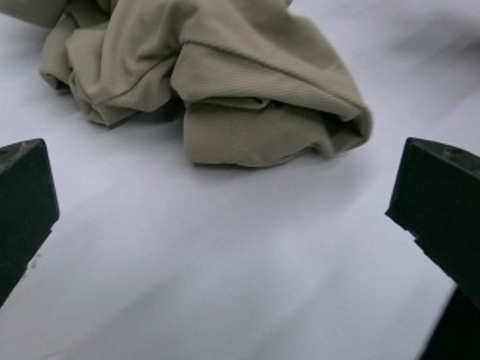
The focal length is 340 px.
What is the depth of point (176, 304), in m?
0.122
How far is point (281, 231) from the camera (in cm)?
14.6
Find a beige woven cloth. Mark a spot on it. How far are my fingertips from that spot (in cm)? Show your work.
Where the fingertips would meet: at (222, 158), depth: about 10.8 cm
Beige woven cloth: at (211, 44), depth: about 14.2 cm
Ahead = object depth - fingertip depth = 14.2 - 10.8 = 3.4 cm
Right of the fingertips: about -0.3 cm
Down from the fingertips: about -5.0 cm
Straight-line distance = sqrt(ahead^2 + right^2 + down^2) = sqrt(3.4^2 + (-0.3)^2 + (-5.0)^2) = 6.1 cm
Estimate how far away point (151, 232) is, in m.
0.139
